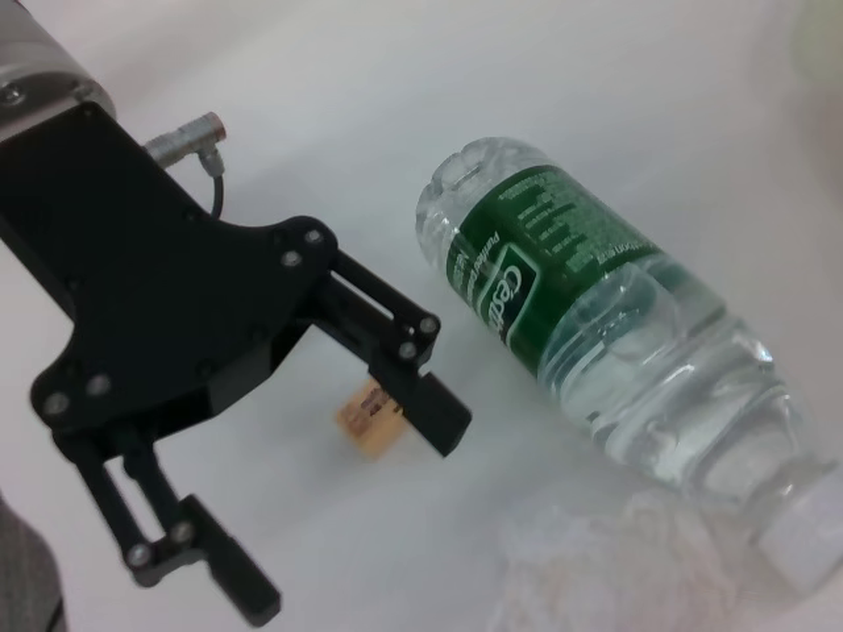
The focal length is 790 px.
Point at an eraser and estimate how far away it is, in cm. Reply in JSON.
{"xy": [370, 416], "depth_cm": 29.8}
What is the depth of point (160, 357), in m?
0.181
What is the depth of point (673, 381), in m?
0.224
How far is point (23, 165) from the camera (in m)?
0.206
